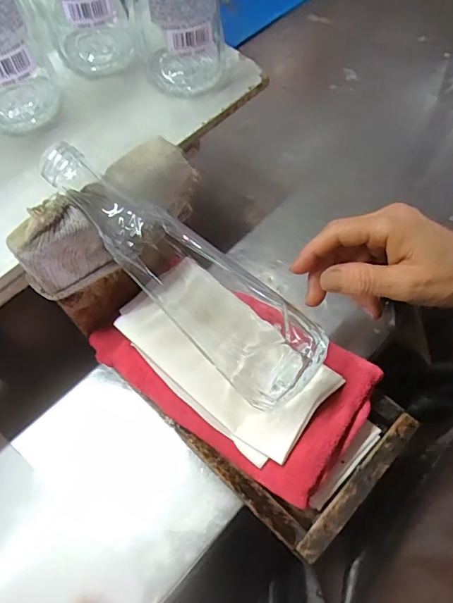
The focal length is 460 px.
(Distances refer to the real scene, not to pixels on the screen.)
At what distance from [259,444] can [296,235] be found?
0.735 feet

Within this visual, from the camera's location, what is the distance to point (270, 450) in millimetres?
297

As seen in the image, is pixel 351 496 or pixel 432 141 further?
pixel 432 141

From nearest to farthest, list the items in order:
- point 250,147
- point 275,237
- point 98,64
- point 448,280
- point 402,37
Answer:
point 448,280, point 98,64, point 275,237, point 250,147, point 402,37

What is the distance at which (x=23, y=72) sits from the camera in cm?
31.8

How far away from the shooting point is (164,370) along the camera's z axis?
32.2cm

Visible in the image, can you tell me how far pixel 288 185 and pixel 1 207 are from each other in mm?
287

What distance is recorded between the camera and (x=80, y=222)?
0.283 meters

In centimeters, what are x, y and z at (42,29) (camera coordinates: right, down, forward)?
(-13.9, -20.6, 34.6)

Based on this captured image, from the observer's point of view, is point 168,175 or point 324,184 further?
point 324,184

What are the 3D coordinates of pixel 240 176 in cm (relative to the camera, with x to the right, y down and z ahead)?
(1.5, -13.3, 48.7)

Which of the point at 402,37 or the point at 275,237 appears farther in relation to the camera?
the point at 402,37

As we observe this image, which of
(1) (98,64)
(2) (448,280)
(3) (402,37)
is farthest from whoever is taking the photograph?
(3) (402,37)

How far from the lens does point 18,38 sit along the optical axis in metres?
0.303

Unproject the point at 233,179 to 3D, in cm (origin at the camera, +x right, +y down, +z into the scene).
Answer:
(0.8, -12.9, 48.5)

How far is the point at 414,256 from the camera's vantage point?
0.975ft

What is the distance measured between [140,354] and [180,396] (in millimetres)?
42

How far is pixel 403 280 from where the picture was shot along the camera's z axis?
0.972ft

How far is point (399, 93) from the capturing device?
53.6 centimetres

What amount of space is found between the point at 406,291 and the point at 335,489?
0.137m

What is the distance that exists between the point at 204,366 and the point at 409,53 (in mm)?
517

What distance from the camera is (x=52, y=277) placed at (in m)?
0.291

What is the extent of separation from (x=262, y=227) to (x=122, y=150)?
0.167 meters
